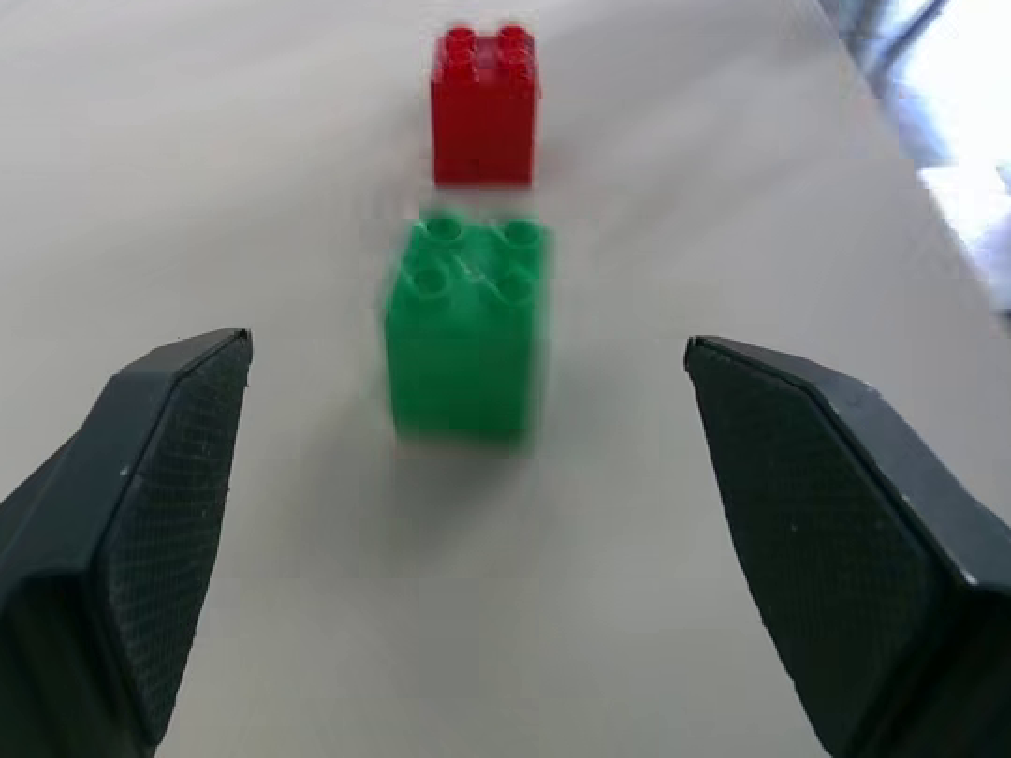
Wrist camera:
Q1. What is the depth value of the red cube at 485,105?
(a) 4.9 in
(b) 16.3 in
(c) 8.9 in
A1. (c) 8.9 in

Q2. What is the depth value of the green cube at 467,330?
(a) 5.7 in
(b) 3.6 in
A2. (a) 5.7 in

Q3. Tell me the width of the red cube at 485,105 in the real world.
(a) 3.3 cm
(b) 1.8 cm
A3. (a) 3.3 cm

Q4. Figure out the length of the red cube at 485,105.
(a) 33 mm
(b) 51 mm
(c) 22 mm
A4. (b) 51 mm

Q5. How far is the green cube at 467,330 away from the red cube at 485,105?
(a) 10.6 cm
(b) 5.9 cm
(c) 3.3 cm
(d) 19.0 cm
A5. (a) 10.6 cm

